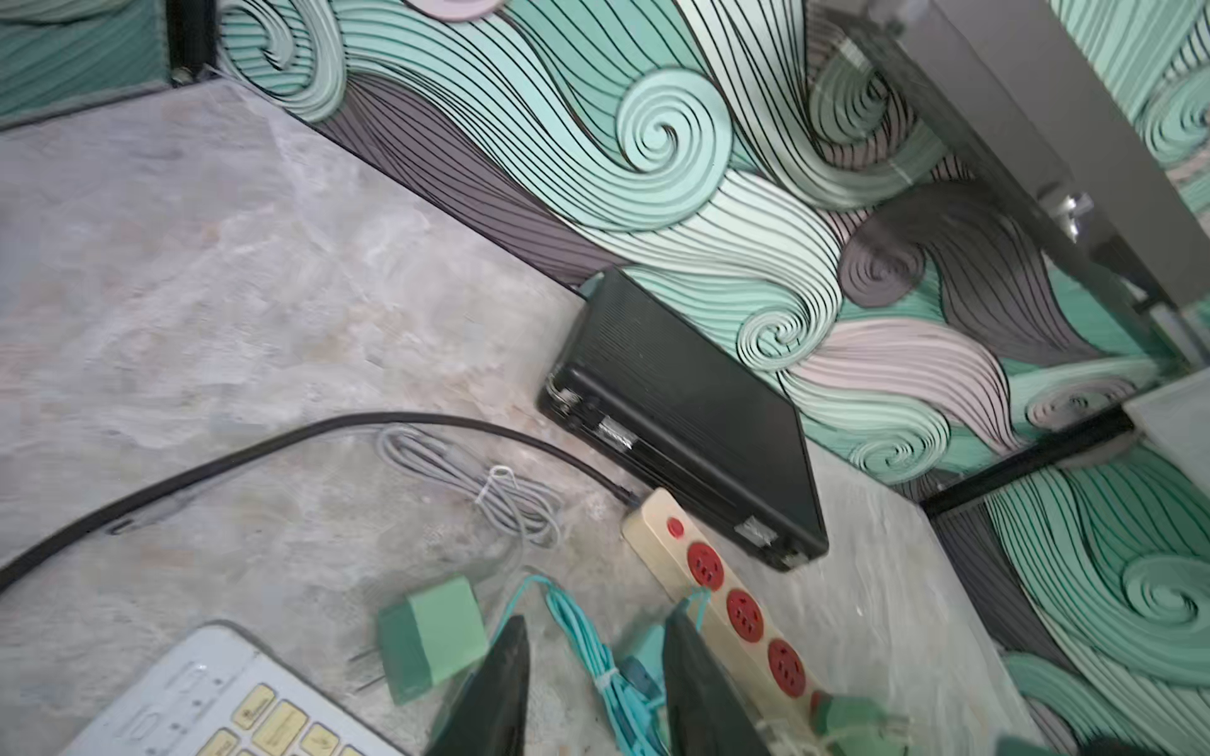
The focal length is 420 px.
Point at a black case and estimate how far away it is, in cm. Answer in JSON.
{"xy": [645, 389], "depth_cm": 37.3}
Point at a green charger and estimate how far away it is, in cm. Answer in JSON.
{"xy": [430, 631], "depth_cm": 21.1}
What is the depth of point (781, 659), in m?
0.323
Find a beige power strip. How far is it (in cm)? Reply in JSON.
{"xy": [762, 663], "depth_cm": 31.4}
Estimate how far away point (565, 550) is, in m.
0.312
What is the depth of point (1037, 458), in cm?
68.0
